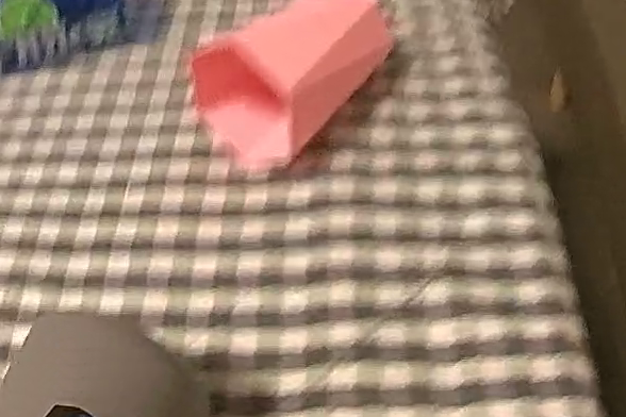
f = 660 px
Scanning the image left to right, which of the blue plastic bottle seen at (35, 4) or the pink angular cup seen at (291, 79) would the arm reach last?
A: the pink angular cup
B: the blue plastic bottle
-> A
If the blue plastic bottle seen at (35, 4) is tapped gently on its left side as the camera sees it, so it shifts a bit, are the pink angular cup seen at (291, 79) and the blue plastic bottle seen at (35, 4) closer together or further apart afterwards?
A: further apart
B: closer together
-> B
